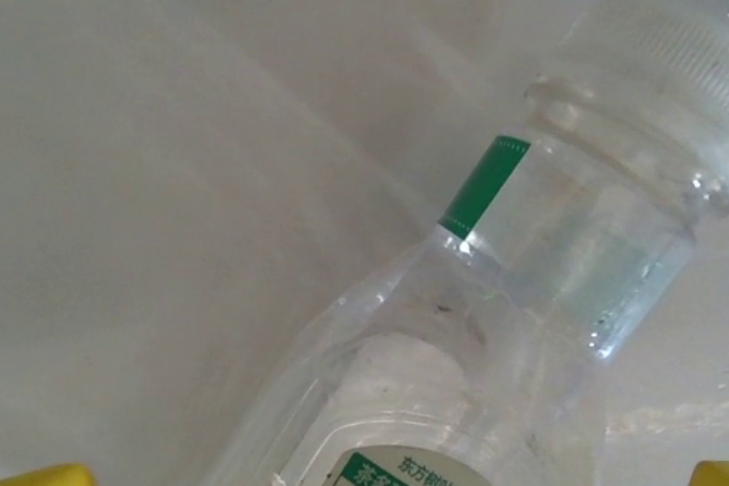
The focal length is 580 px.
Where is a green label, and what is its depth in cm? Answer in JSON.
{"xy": [480, 188], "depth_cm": 9.5}
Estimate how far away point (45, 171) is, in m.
0.133
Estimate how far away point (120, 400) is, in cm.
14.4
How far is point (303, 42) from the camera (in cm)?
12.6
